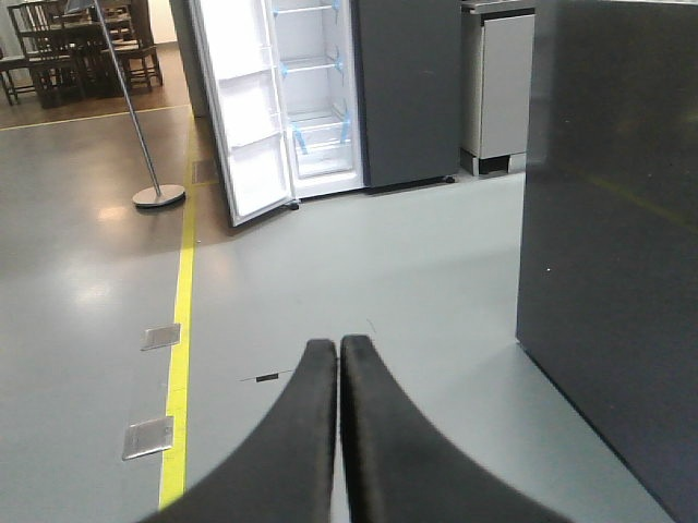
Taking depth into account, the surface at (581, 474) and the surface at (617, 112) are 73cm apart.
Comparing the surface at (581, 474) and the surface at (365, 499), the smaller distance from the camera belongs to the surface at (365, 499).
The surface at (474, 151) appears at a camera distance of 267cm.
The depth of the surface at (332, 434) is 8cm.
Measured from the camera, the surface at (617, 112) is 97cm away.
